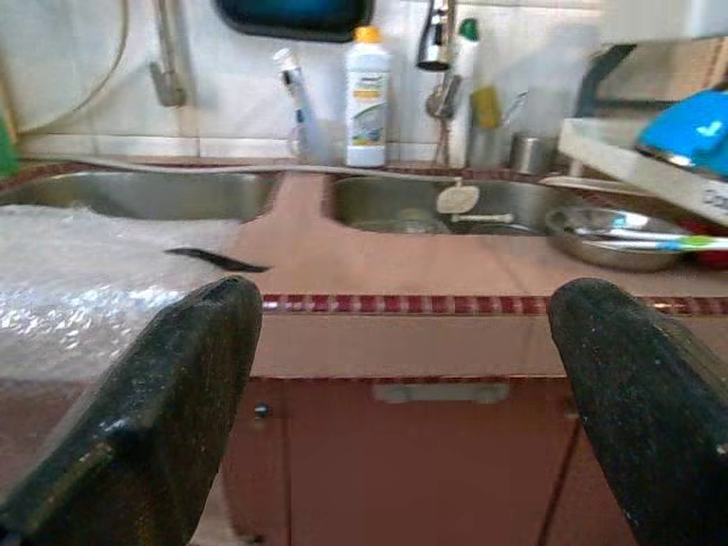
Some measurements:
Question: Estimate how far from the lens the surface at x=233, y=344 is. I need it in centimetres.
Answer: 8.3 cm

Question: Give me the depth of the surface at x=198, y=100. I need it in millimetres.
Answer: 837 mm

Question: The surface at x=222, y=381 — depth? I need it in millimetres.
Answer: 78 mm

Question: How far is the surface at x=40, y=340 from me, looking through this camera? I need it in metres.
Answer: 0.349 m

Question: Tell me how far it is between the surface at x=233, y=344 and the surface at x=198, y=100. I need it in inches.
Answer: 34.0 in

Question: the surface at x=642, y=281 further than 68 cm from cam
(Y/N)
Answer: N

